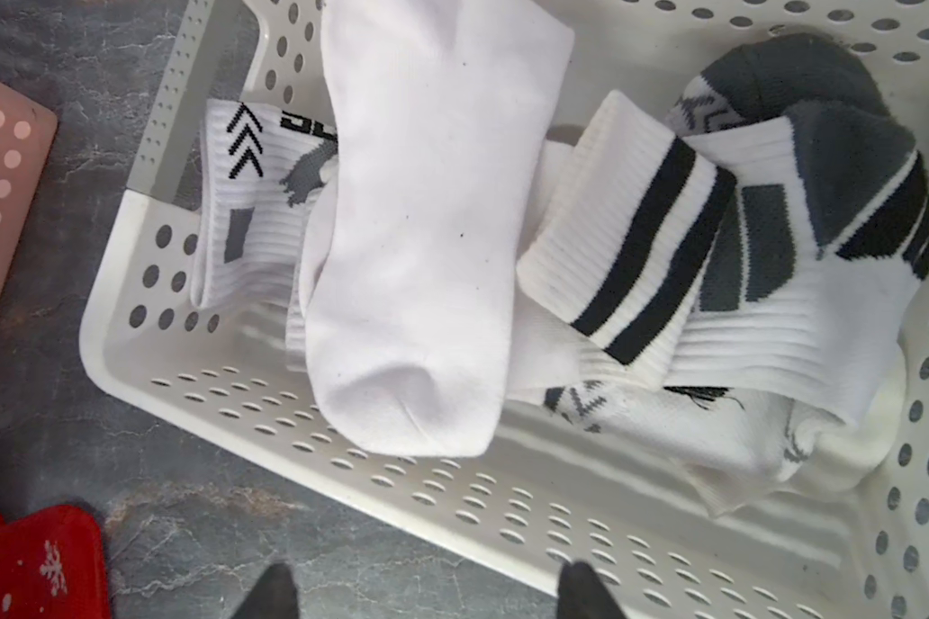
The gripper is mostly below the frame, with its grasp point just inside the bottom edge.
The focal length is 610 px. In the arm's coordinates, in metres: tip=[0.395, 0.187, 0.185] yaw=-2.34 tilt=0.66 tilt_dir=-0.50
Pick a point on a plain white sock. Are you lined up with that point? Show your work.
Plain white sock: pixel (422, 201)
Spot straight below the gripper: (503, 462)
Gap right in the picture: about -0.022 m
Gap up in the picture: about 0.087 m
Picture right, in the arm's axes = (cos(yaw), sin(yaw)) = (cos(-2.34), sin(-2.34)) = (-0.696, -0.718)
Picture up, in the arm's axes = (-sin(yaw), cos(yaw)) = (0.718, -0.696)
Move = gap right * picture right + gap up * picture up = -0.022 * (-0.696, -0.718) + 0.087 * (0.718, -0.696) = (0.078, -0.045) m
Target = tip + move = (0.395, 0.187) + (0.078, -0.045) = (0.473, 0.142) m
Distance to move = sqrt(0.078^2 + (-0.045)^2) = 0.090 m
Lined up (within 0.02 m)? 0.090 >= 0.02, so no
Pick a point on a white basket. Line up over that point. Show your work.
White basket: pixel (675, 602)
Spot straight below the gripper: (503, 462)
Gap right in the picture: about 0.055 m
Gap up in the picture: about -0.029 m
Picture right, in the arm's axes = (cos(yaw), sin(yaw)) = (cos(-2.34), sin(-2.34)) = (-0.696, -0.718)
Picture up, in the arm's axes = (-sin(yaw), cos(yaw)) = (0.718, -0.696)
Move = gap right * picture right + gap up * picture up = 0.055 * (-0.696, -0.718) + (-0.029) * (0.718, -0.696) = (-0.059, -0.019) m
Target = tip + move = (0.395, 0.187) + (-0.059, -0.019) = (0.336, 0.168) m
Distance to move = sqrt((-0.059)^2 + (-0.019)^2) = 0.062 m
Lined up before the move (within 0.02 m)? 0.062 >= 0.02, so no
